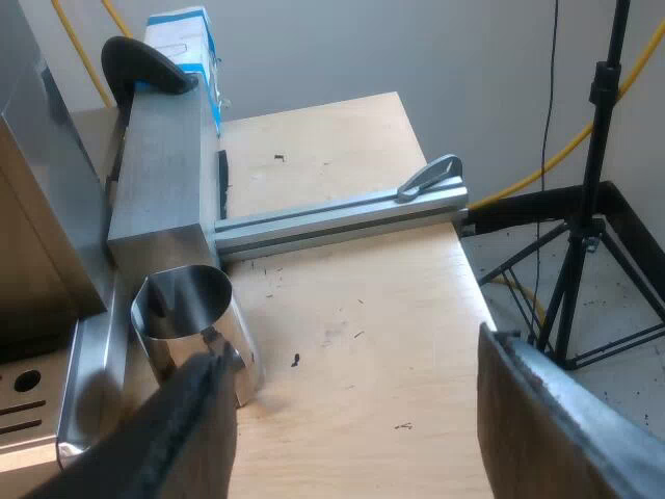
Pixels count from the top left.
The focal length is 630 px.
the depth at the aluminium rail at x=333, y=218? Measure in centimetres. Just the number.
58.8
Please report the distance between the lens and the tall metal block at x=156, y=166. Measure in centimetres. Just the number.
60.5
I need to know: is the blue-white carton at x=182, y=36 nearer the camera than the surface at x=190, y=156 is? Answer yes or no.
No.
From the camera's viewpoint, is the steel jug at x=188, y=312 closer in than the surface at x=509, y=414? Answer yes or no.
No.
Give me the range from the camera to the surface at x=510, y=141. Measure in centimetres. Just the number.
147.9
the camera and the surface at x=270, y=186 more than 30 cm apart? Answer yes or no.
Yes.
